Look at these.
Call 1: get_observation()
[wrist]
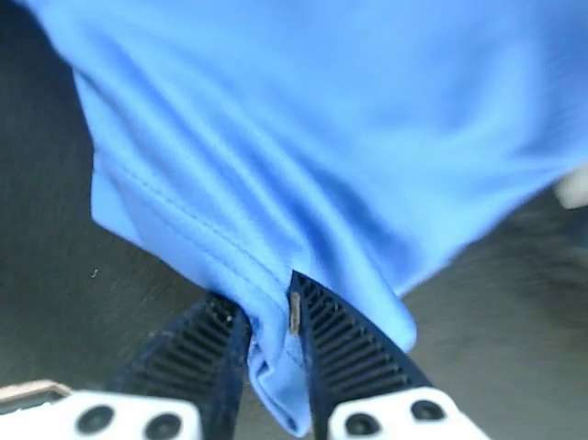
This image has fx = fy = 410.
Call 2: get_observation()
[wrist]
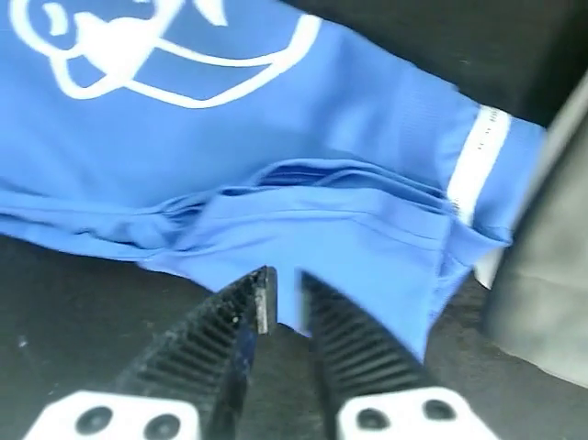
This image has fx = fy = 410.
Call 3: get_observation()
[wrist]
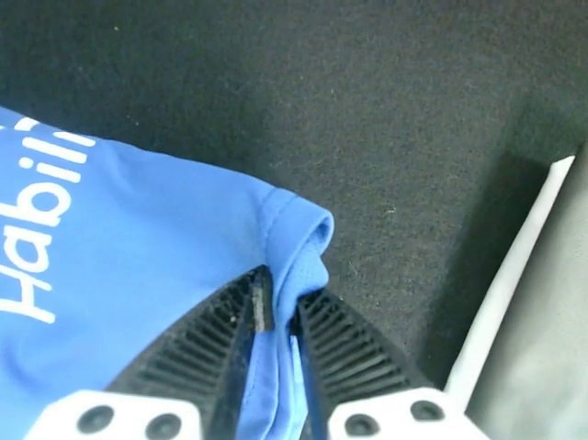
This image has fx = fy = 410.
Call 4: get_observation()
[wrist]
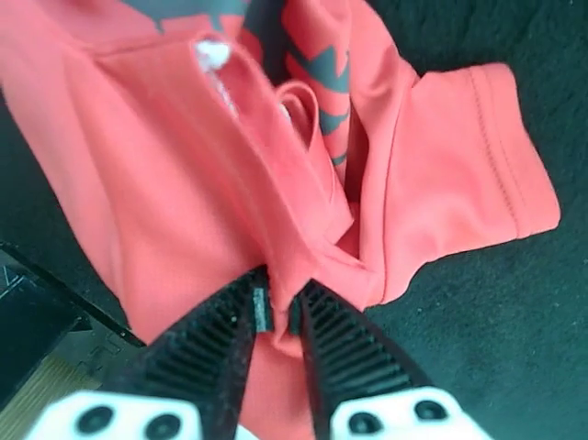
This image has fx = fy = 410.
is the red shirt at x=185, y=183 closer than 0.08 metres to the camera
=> no
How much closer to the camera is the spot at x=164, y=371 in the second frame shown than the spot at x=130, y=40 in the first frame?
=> 0.045 metres
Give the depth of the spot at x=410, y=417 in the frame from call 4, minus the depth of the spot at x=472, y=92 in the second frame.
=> -0.118 metres
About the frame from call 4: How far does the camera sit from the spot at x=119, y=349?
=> approximately 0.227 metres
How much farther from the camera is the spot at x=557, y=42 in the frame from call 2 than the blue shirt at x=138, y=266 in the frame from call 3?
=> 0.038 metres
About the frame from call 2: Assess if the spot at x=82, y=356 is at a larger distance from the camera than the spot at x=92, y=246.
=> yes
